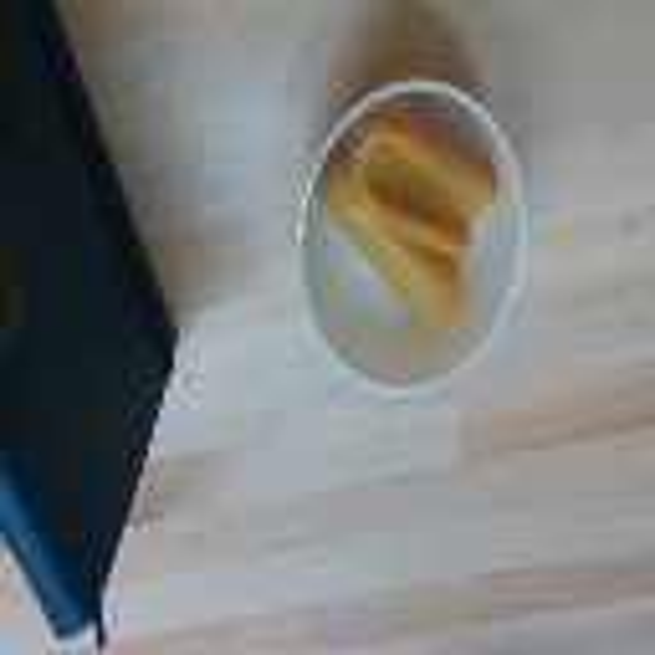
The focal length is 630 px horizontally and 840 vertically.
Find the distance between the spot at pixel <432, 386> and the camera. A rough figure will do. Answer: About 0.32 m.
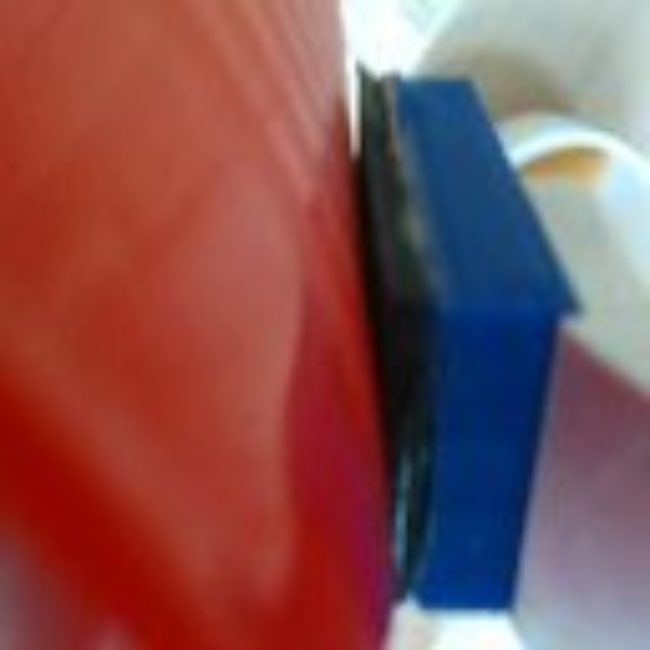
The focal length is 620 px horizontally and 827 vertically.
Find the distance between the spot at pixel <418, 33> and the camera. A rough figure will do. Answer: About 0.25 m.
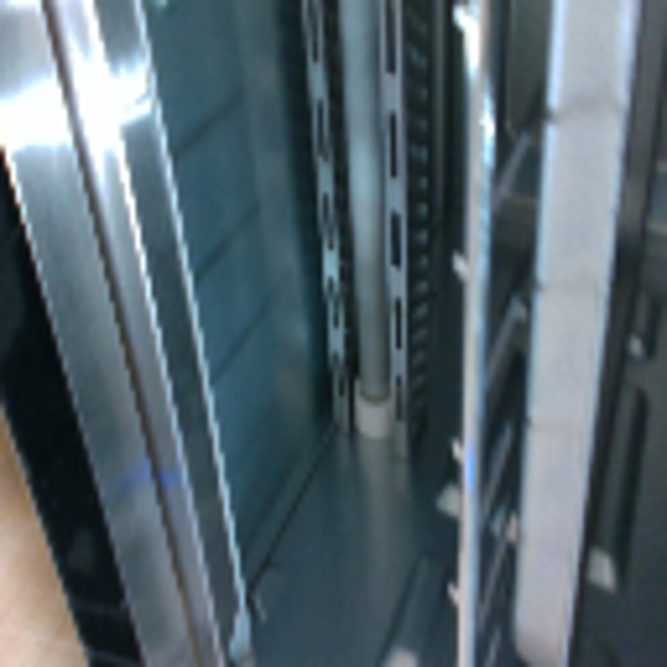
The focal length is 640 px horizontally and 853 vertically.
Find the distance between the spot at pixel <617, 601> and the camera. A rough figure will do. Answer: About 0.20 m.
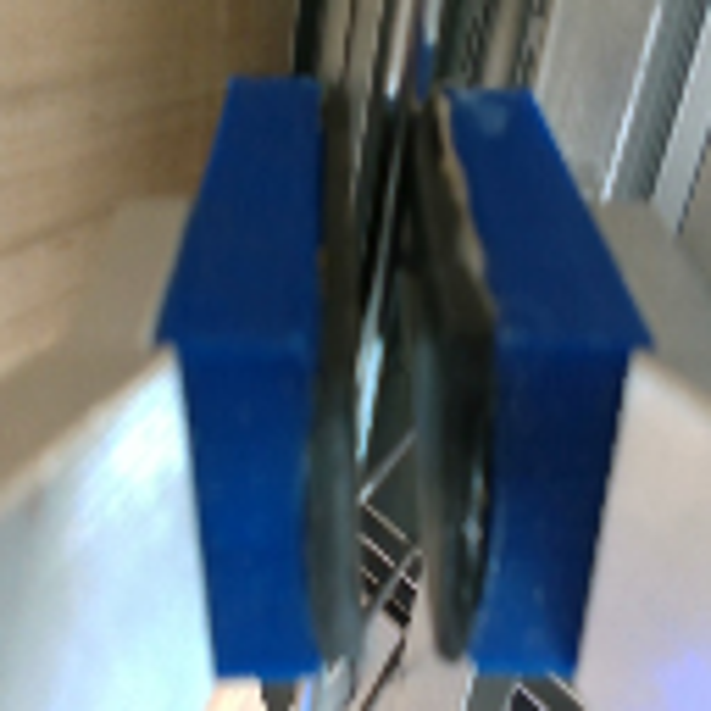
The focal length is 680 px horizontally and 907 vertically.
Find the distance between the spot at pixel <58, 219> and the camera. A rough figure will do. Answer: About 0.16 m.
